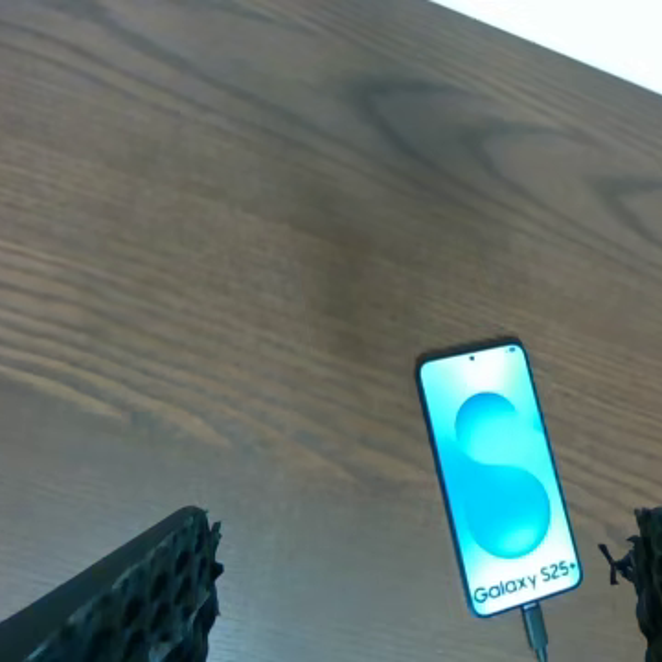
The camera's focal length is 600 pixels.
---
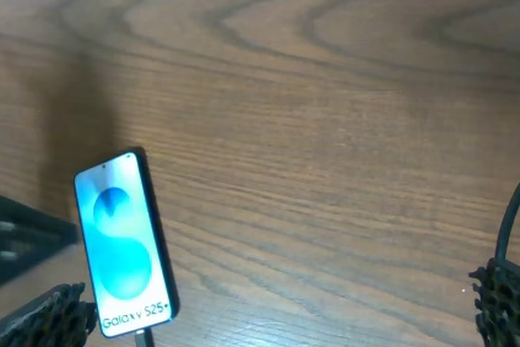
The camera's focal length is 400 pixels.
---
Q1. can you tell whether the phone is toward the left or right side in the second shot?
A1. left

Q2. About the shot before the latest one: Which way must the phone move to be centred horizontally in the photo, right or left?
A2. left

